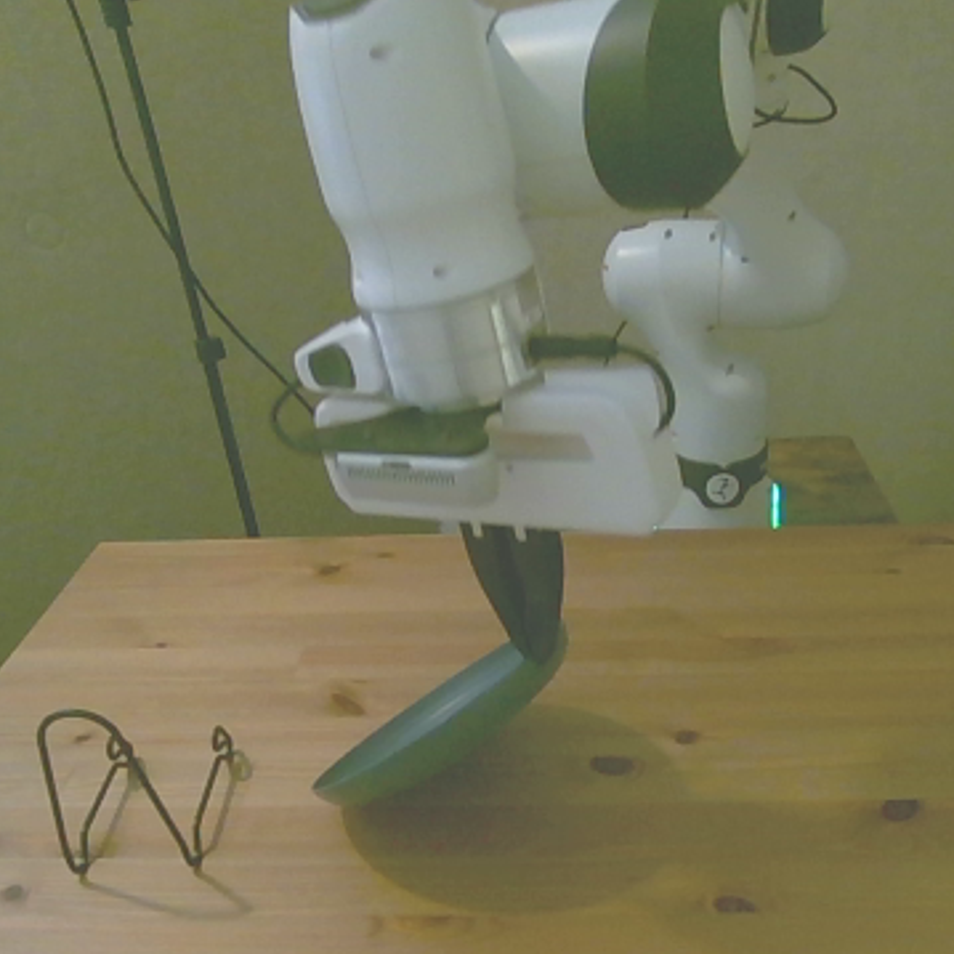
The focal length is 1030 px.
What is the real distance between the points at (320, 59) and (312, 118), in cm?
2.4
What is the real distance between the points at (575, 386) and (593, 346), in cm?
2.0
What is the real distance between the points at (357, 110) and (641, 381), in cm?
16.1
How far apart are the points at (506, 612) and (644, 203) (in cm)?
22.9
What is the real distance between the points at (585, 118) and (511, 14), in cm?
7.5
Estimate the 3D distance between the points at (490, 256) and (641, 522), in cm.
13.9
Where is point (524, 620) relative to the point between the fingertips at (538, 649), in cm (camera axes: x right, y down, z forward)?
-0.7, -1.8, -2.5
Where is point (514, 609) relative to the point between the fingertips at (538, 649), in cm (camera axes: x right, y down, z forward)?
-1.3, -2.4, -2.3
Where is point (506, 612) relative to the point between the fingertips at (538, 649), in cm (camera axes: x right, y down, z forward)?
-1.8, -2.2, -2.2
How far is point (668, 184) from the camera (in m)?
0.466
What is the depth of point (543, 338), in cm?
49.0
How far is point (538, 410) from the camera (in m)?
0.483
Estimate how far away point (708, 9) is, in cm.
44.3
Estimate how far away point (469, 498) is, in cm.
53.7
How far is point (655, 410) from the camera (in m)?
0.471
